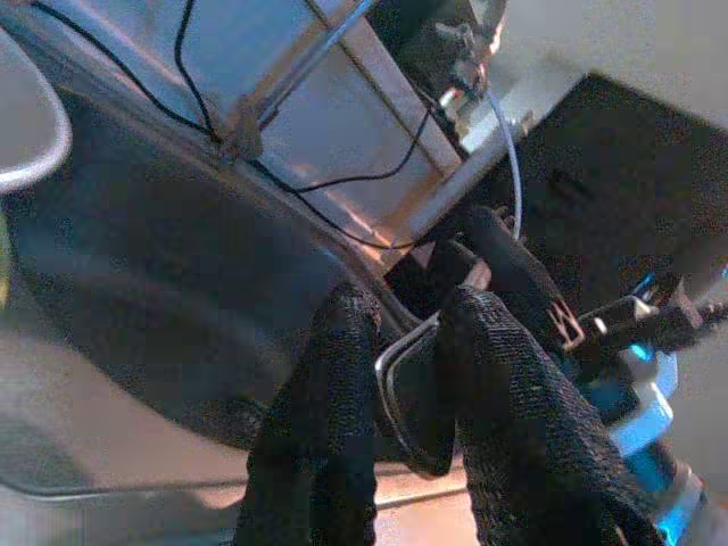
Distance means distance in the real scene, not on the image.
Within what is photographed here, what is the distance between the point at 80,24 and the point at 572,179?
56.5 cm

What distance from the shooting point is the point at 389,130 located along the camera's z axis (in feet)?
2.294

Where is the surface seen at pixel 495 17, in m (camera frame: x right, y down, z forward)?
(0.108, -0.216, 0.381)

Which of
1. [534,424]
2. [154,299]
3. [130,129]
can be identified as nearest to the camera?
[534,424]

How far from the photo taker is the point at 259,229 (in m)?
0.555

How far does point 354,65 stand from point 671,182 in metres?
0.410

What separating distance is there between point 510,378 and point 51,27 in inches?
19.79

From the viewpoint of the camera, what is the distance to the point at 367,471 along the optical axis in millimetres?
62

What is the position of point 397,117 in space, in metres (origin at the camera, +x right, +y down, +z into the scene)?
(0.045, -0.231, 0.674)

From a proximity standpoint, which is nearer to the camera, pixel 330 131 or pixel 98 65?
pixel 98 65

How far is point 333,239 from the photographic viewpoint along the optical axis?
0.683 metres

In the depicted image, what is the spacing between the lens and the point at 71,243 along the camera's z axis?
430mm

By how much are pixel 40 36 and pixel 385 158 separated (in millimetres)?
467

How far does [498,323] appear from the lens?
8.0cm

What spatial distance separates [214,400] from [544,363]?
1.637ft

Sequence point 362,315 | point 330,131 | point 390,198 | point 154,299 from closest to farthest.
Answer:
point 362,315
point 154,299
point 330,131
point 390,198

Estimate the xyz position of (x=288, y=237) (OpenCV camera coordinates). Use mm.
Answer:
(-100, -47, 585)

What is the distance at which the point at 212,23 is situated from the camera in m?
0.466

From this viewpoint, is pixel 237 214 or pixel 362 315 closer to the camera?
pixel 362 315

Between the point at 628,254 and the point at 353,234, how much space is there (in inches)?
16.77

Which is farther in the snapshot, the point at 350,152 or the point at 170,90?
the point at 350,152

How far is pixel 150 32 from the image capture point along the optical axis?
44.7 cm

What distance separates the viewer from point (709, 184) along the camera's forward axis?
1.701 ft
